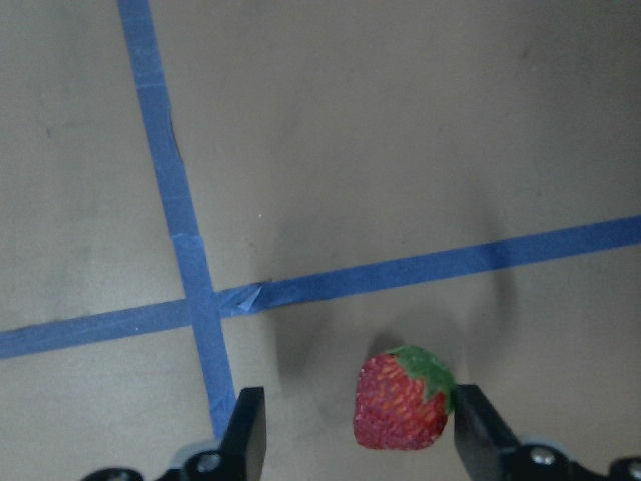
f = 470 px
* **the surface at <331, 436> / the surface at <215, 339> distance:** 5.7 cm
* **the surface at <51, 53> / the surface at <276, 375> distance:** 13.3 cm
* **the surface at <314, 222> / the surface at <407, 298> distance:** 4.3 cm
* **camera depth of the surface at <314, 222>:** 16.3 cm
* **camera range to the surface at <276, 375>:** 17.1 cm
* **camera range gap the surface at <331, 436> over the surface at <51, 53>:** 2.4 cm
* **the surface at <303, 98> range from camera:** 15.7 cm
